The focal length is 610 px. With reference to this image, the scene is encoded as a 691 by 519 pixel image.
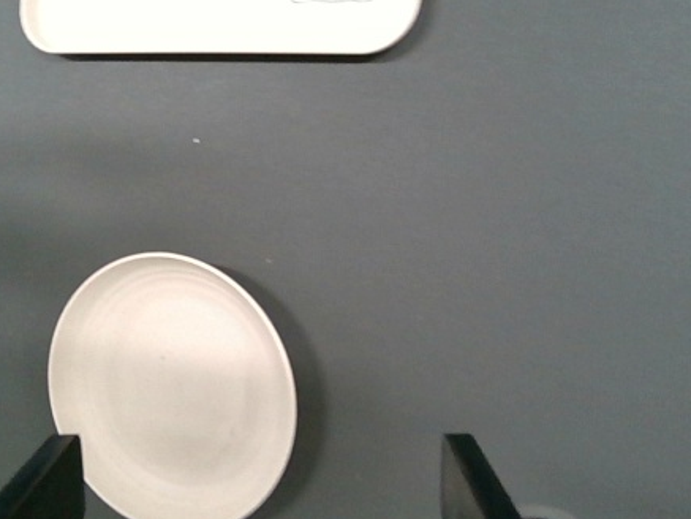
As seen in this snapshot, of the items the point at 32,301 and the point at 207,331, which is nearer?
the point at 207,331

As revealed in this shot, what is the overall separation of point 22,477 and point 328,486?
12.65 inches

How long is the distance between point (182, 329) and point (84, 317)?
0.247 feet

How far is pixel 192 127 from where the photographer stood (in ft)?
1.396

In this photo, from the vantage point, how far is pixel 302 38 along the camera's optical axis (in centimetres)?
39.8

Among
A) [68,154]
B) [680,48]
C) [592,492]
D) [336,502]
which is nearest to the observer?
[680,48]

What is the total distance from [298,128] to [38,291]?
249 millimetres

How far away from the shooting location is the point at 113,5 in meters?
0.431

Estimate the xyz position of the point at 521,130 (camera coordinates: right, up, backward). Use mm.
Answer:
(104, 78, -375)

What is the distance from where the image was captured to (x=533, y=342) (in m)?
0.383

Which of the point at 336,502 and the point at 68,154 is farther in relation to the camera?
the point at 68,154

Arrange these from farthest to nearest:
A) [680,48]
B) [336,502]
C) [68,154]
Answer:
[68,154] → [336,502] → [680,48]

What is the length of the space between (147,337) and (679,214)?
35.2 centimetres

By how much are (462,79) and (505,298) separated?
13.6 centimetres

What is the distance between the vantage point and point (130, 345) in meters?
0.444

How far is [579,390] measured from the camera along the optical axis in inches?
14.91

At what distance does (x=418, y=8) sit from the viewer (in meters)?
0.376

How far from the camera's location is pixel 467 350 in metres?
0.393

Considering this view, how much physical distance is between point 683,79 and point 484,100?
106 millimetres

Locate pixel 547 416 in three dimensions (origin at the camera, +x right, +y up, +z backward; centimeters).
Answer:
(12.1, -9.5, -38.5)

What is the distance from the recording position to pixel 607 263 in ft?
1.213

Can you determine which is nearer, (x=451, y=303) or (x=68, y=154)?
(x=451, y=303)

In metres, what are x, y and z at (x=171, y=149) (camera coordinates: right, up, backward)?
(-0.126, 0.079, -0.431)
